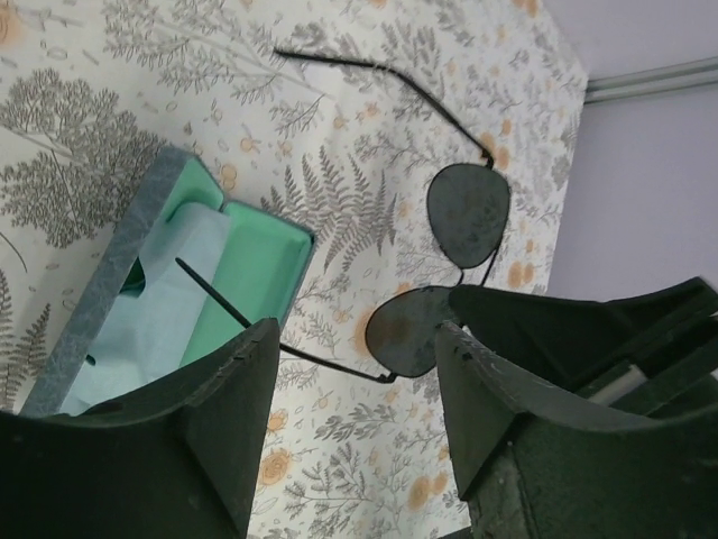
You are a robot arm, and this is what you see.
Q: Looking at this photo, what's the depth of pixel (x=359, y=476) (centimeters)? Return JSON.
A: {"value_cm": 42.3}
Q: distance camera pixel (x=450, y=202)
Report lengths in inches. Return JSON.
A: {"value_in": 10.4}
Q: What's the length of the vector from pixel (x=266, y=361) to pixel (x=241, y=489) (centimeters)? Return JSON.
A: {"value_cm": 3.6}
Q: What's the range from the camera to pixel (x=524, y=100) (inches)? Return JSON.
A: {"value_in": 22.3}
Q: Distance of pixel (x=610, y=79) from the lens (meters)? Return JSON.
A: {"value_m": 0.694}
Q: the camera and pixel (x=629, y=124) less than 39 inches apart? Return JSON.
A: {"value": true}
